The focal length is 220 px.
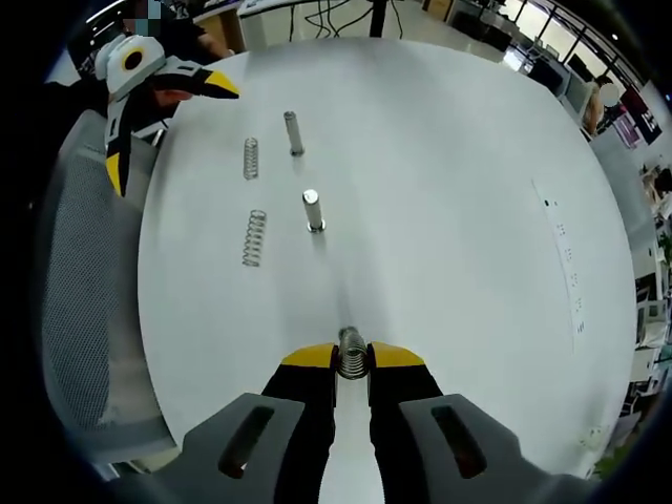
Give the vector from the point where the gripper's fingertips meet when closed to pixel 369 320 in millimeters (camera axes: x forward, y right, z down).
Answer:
(60, 17, 1)

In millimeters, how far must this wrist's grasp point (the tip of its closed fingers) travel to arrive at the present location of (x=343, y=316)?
60

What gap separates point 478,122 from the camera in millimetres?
275

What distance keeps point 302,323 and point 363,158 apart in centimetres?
18.3

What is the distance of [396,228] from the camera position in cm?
21.1

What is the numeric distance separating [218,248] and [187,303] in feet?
0.223

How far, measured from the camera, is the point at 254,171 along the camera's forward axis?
223 mm

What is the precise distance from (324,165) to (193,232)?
0.162m

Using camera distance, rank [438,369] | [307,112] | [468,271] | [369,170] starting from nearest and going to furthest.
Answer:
[438,369] < [468,271] < [369,170] < [307,112]

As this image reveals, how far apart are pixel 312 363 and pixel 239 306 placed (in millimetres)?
127

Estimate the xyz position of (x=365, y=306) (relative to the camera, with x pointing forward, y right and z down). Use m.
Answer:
(0.189, 0.018, 0.050)

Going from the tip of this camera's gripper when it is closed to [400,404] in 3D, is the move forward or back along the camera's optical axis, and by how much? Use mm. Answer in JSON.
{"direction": "back", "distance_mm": 71}

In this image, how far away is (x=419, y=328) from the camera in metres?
0.185

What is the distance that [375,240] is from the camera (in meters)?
0.206

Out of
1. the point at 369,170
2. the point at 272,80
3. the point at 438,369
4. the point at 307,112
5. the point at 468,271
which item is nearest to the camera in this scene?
the point at 438,369

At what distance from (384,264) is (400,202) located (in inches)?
2.67

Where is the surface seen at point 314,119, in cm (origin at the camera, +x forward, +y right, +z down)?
(25.0, -3.9, -16.6)

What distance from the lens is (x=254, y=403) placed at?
0.171 feet

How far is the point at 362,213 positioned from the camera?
0.701ft

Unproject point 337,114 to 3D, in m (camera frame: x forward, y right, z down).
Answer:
(0.254, -0.009, -0.174)

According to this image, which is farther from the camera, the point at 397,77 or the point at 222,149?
the point at 397,77

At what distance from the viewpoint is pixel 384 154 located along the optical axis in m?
0.237

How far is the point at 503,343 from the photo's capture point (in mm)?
180

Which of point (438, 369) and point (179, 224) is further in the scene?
point (179, 224)

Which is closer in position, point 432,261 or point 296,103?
point 432,261

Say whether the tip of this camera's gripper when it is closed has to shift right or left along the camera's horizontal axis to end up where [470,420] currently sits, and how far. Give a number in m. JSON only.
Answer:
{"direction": "right", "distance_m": 0.032}

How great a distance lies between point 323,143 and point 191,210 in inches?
6.79
